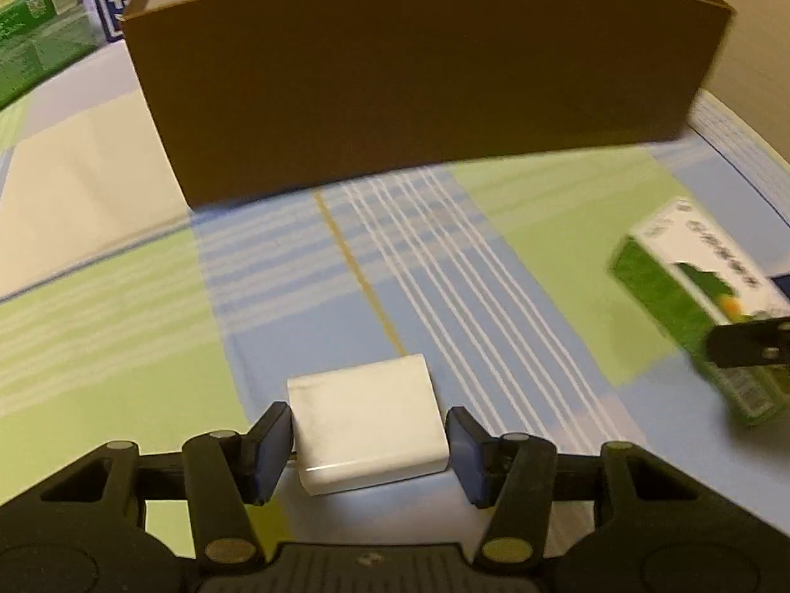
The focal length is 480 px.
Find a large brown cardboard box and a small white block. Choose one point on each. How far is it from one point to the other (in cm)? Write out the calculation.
Large brown cardboard box: at (312, 40), depth ≈ 18.0 cm
Small white block: at (366, 424), depth ≈ 15.1 cm
Offset across the image ≈ 15.3 cm
Depth offset = 18.0 − 15.1 = 2.9 cm
Distance = √(offset across the image² + depth offset²) = √(15.3² + 2.9²) = 15.6 cm
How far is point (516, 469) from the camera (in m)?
0.087
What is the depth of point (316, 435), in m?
0.150
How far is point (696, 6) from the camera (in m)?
0.183
